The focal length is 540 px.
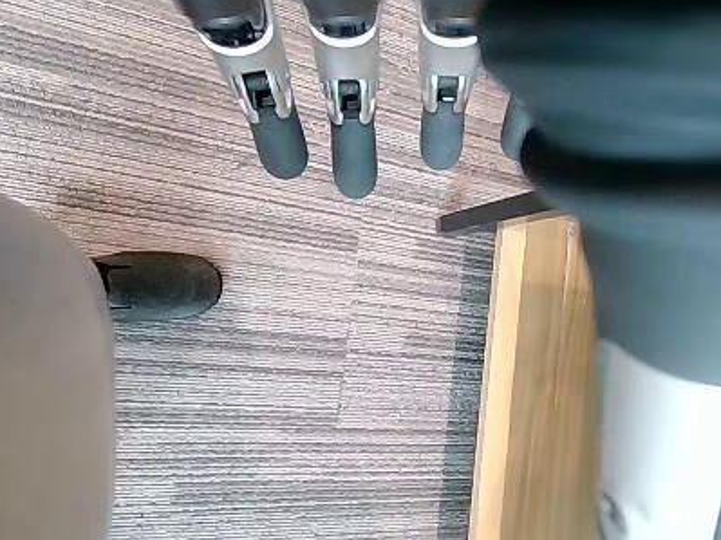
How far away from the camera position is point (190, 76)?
0.54 metres

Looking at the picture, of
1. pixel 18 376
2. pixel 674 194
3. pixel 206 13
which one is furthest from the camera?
pixel 18 376

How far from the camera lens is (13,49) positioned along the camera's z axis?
1.600 feet

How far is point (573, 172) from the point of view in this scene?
5.7cm

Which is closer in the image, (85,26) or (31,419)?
(31,419)

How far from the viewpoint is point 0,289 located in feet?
0.42

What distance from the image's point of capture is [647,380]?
64 millimetres

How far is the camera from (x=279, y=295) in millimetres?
572

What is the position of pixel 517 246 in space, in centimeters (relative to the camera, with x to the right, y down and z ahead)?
(16.6, -2.5, 56.9)

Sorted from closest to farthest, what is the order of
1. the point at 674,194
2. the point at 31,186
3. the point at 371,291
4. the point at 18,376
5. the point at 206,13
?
the point at 674,194
the point at 206,13
the point at 18,376
the point at 31,186
the point at 371,291

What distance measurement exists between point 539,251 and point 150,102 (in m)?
0.42

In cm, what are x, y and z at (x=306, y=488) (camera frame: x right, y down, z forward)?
(-5.7, 23.2, 58.1)

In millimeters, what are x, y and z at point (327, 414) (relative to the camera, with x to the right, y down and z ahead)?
(-35, 156, 591)

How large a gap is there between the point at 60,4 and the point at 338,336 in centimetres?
41.3

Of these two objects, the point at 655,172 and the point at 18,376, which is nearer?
the point at 655,172

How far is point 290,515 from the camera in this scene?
574 mm

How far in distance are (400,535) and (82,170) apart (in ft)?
1.67

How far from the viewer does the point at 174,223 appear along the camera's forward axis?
534 millimetres

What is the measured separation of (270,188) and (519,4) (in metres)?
0.54

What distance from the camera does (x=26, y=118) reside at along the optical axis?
1.609 feet

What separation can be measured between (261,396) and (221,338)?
0.07 meters

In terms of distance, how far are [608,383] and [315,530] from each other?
583 millimetres
